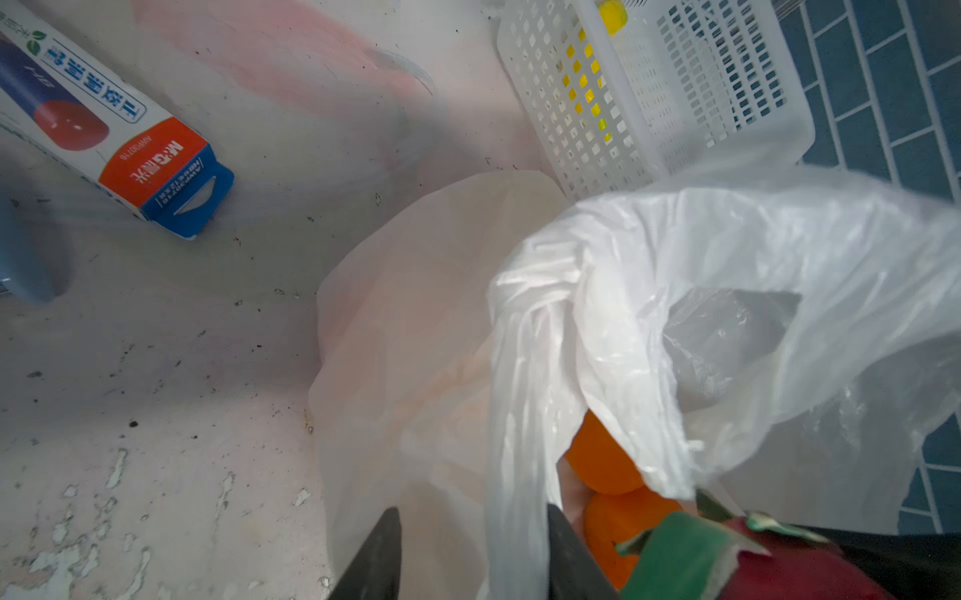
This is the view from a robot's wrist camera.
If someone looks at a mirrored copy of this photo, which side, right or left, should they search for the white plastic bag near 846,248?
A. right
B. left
B. left
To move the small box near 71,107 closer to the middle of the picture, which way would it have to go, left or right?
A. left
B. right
B. right
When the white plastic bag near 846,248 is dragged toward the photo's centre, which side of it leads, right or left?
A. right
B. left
B. left
